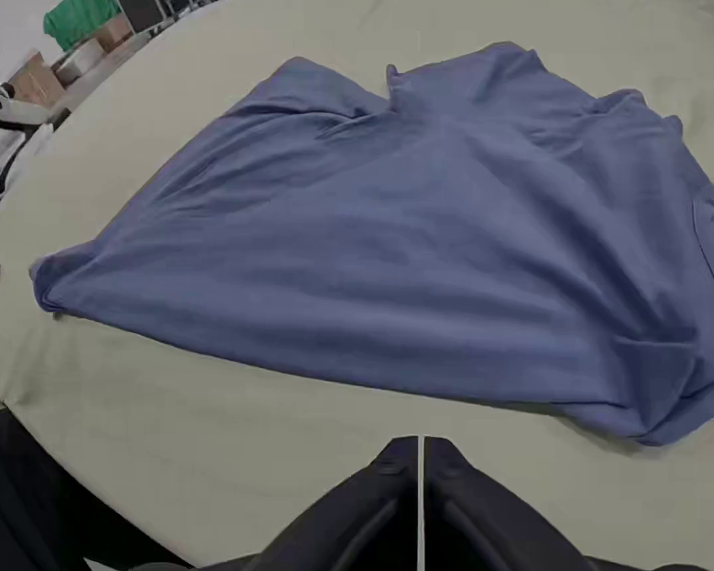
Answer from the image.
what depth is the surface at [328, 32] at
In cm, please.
55.0 centimeters
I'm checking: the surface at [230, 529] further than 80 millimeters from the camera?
Yes
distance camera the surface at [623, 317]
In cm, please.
17.8 centimeters
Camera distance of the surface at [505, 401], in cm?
18.5 centimeters
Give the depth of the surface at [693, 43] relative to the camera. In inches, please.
12.6 inches
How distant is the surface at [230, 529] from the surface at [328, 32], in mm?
672 millimeters
